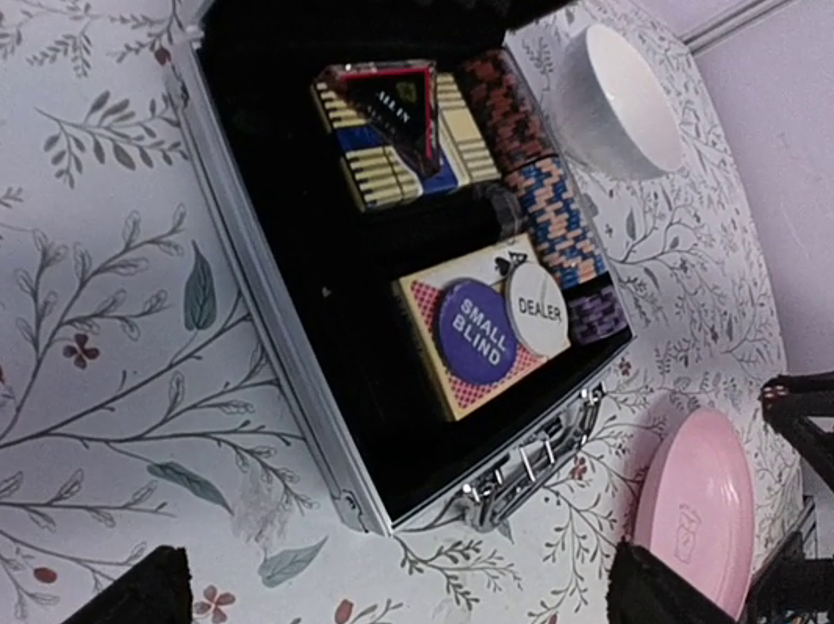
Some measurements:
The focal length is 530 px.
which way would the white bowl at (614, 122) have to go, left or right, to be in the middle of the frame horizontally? Left
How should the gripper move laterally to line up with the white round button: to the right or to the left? Right
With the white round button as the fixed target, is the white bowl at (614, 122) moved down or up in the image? Down
